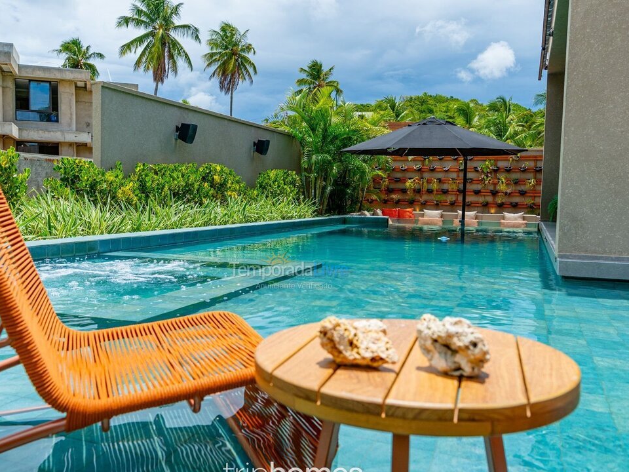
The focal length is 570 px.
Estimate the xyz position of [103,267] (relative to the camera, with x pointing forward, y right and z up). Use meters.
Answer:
(5.69, -2.12, -0.31)

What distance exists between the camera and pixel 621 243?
5.51 m

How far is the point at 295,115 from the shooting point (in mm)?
14679

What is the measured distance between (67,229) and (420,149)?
7541 mm

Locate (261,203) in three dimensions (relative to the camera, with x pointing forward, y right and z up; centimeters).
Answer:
(1214, -113, 69)

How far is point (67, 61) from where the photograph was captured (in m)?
36.9

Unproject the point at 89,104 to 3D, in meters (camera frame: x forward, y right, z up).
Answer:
(24.00, -9.59, 5.60)

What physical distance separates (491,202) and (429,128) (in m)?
7.41

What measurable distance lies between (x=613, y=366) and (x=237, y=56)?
38559mm

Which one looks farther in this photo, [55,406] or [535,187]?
[535,187]

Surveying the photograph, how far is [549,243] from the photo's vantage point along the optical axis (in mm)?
7698

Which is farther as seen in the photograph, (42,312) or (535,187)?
(535,187)

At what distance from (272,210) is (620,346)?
924cm

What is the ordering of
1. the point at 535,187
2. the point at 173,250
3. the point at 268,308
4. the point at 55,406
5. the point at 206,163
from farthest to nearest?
the point at 535,187, the point at 206,163, the point at 173,250, the point at 268,308, the point at 55,406

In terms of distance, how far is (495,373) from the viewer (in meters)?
1.22

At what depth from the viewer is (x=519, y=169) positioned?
54.9 ft

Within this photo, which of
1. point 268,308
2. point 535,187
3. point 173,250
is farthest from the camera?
point 535,187

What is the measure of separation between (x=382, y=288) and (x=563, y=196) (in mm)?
2058

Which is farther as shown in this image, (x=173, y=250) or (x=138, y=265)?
(x=173, y=250)

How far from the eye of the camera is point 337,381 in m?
1.15

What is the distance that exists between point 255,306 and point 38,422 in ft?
7.35

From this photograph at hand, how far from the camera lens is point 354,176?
50.1 ft

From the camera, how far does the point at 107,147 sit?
9.14 metres
